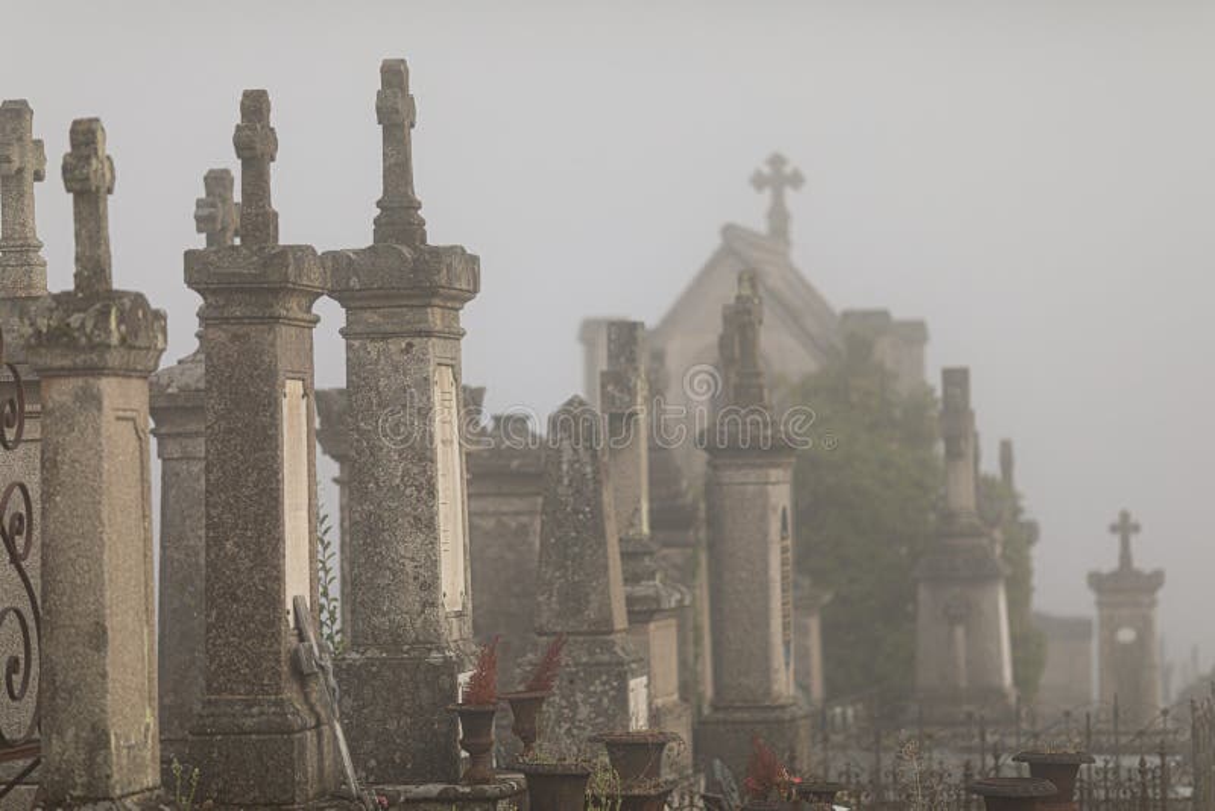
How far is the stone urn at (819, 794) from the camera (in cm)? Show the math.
Endpoints: (794, 790), (841, 790)
Real span ≈ 27.5 cm
Apparent span = 841 - 794 = 47 px
Focal length ≈ 2400 px
Depth = focal length * real span / apparent span = 2400 * 27.5 / 47 = 1404.3 cm
